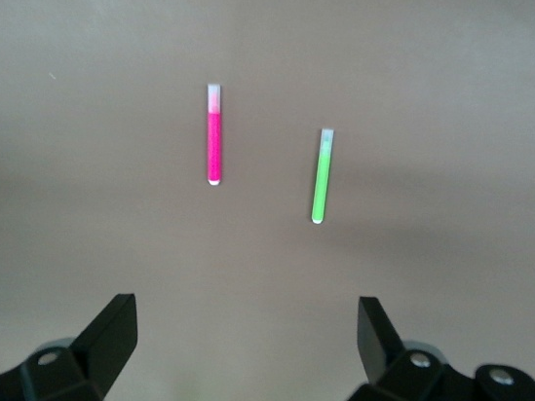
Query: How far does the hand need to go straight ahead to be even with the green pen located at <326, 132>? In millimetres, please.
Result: That'd be 350 mm.
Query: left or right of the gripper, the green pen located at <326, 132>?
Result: Easy: right.
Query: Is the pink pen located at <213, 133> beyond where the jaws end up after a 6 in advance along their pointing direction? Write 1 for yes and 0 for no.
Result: 1
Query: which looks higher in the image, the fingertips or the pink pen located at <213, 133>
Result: In the image, the pink pen located at <213, 133> appears higher than the fingertips.
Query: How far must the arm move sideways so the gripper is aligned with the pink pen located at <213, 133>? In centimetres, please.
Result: Something like 6.8 cm left.
